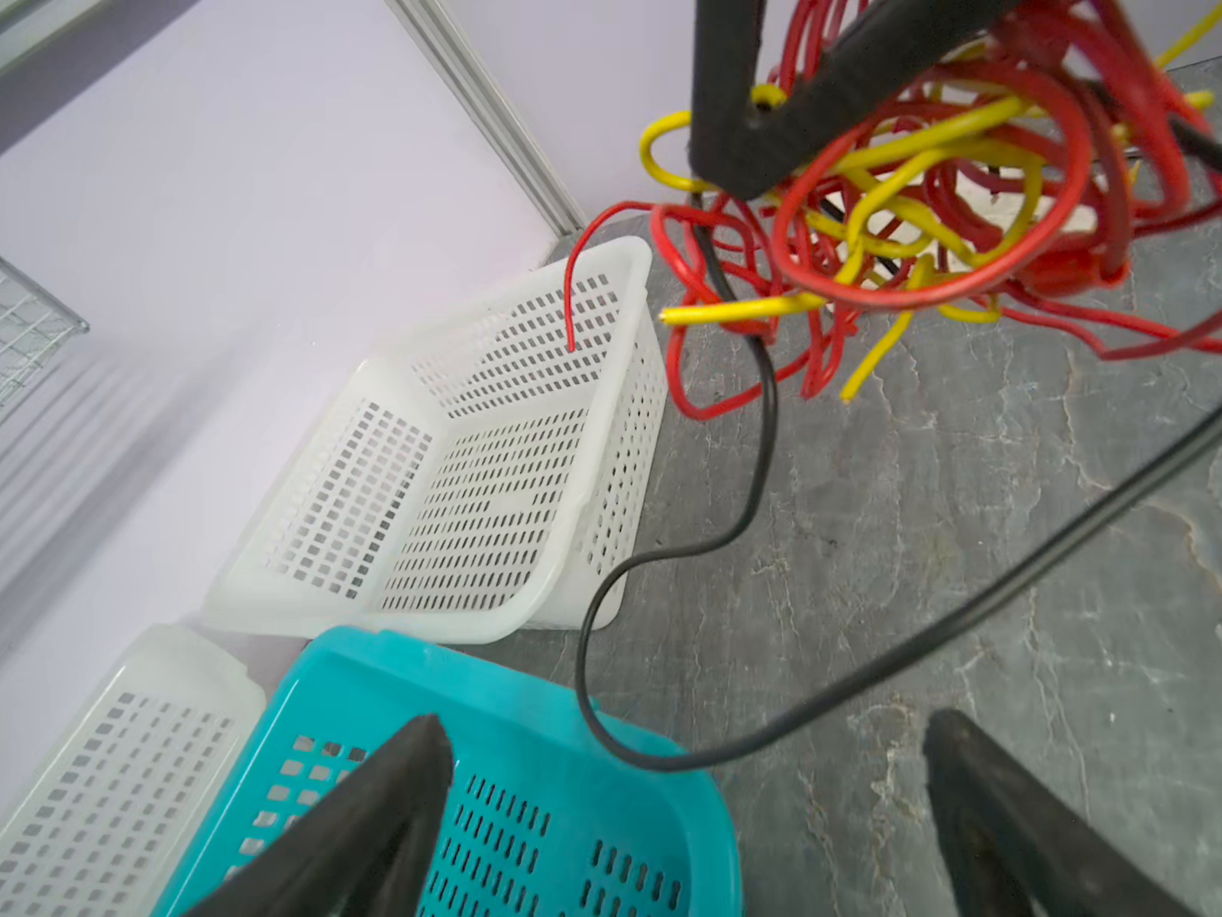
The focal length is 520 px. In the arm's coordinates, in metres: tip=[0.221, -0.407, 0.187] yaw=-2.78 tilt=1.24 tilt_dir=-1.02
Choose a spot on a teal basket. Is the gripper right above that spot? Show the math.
Teal basket: pixel (573, 835)
Where the gripper would land: (879, 848)
Gap right in the picture ≈ -0.147 m
Gap up in the picture ≈ 0.013 m
Picture right, in the arm's axes = (cos(yaw), sin(yaw)) = (cos(-2.78), sin(-2.78)) = (-0.935, -0.354)
Picture up, in the arm's axes = (-sin(yaw), cos(yaw)) = (0.354, -0.935)
Move = gap right × picture right + gap up × picture up = -0.147 × (-0.935, -0.354) + 0.013 × (0.354, -0.935) = (0.142, 0.040) m
Goal = tip + move = (0.221, -0.407) + (0.142, 0.040) = (0.363, -0.367) m
Length of the move = √(0.142² + 0.040²) = 0.148 m
Lined up (within 0.02 m)? 0.148 ≥ 0.02, so no
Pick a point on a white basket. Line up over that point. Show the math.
White basket: pixel (446, 523)
Where the gripper would land: (879, 848)
Gap right in the picture ≈ -0.314 m
Gap up in the picture ≈ 0.238 m
Picture right, in the arm's axes = (cos(yaw), sin(yaw)) = (cos(-2.78), sin(-2.78)) = (-0.935, -0.354)
Picture up, in the arm's axes = (-sin(yaw), cos(yaw)) = (0.354, -0.935)
Move = gap right × picture right + gap up × picture up = -0.314 × (-0.935, -0.354) + 0.238 × (0.354, -0.935) = (0.378, -0.111) m
Goal = tip + move = (0.221, -0.407) + (0.378, -0.111) = (0.599, -0.518) m
Length of the move = √(0.378² + (-0.111)²) = 0.394 m
Lined up before moving (within 0.02 m)? 0.394 ≥ 0.02, so no
